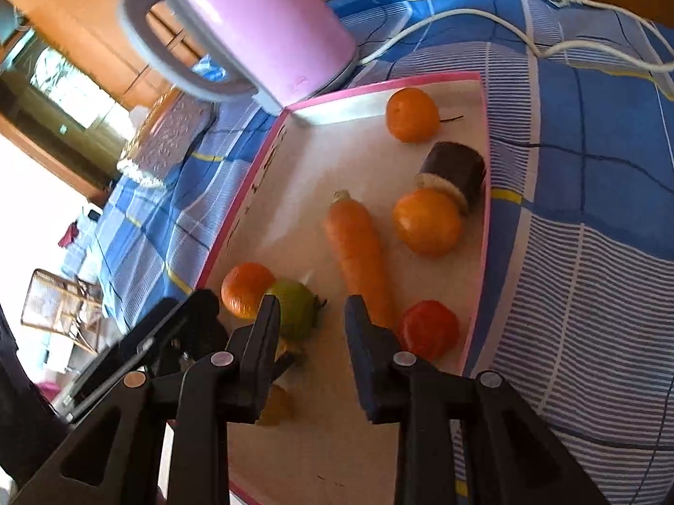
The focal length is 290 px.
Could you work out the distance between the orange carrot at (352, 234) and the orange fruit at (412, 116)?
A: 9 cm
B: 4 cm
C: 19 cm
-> A: 9 cm
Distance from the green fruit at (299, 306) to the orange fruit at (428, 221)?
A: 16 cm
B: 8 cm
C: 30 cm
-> B: 8 cm
